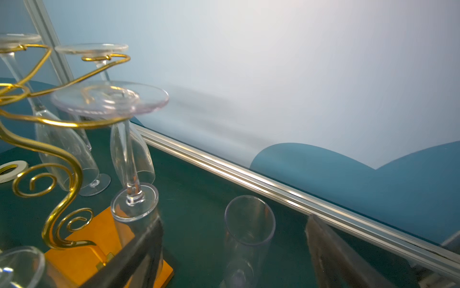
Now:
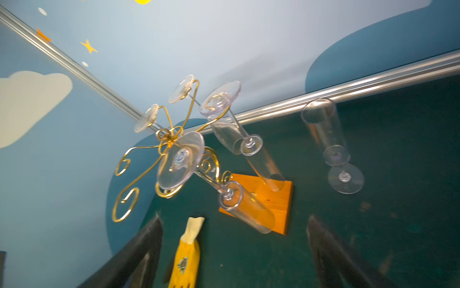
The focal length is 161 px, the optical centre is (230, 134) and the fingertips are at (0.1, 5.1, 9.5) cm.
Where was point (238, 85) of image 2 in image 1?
[164, 99]
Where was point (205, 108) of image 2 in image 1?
[79, 94]
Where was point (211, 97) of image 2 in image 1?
[109, 86]
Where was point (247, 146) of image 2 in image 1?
[128, 201]
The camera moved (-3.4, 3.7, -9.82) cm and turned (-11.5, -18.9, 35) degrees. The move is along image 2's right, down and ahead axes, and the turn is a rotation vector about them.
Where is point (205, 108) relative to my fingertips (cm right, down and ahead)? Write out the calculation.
Same point in image 1: (79, 94)
Lens distortion: small
Corrected for the turn = (79, 94) rotated by (11.5, 18.9, -35) degrees = (149, 136)
Parallax in x = 149 − 205 = -56 px
Pixels from centre = 149 − 230 = -81 px
Depth = (focal length × move right − pixels from centre × move ahead) / parallax = (161 × (-3.4) − (-81) × (-9.82)) / (-56) = (-547.4 − 795.42) / (-56) = -1342.82 / (-56) = 24.0 cm
Right of the camera ≈ -3.7 cm
Down from the camera ≈ -3.5 cm
Offset = (right, down, depth) − fingertips = (-3.7, -3.5, 24.0) − (0.1, 5.1, 9.5) = (-3.8, -8.6, 14.5) cm
Between the fingers? no
